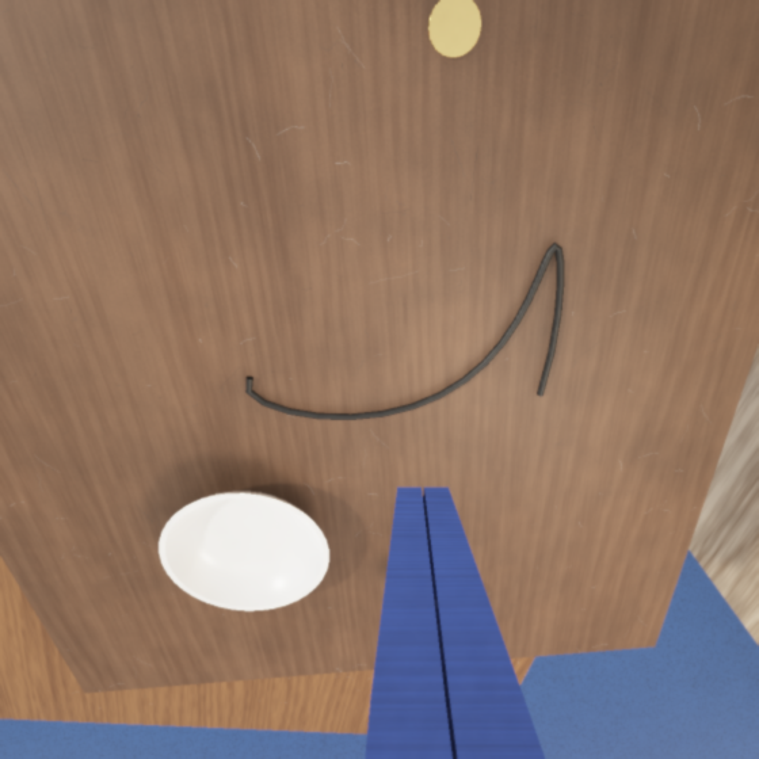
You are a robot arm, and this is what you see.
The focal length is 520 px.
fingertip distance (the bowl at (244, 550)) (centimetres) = 19
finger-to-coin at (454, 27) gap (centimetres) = 17
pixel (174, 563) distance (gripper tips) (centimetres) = 20
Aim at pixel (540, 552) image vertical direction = down
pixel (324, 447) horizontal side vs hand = left
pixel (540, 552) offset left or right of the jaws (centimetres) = 9 to the right
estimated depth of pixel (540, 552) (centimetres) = 33
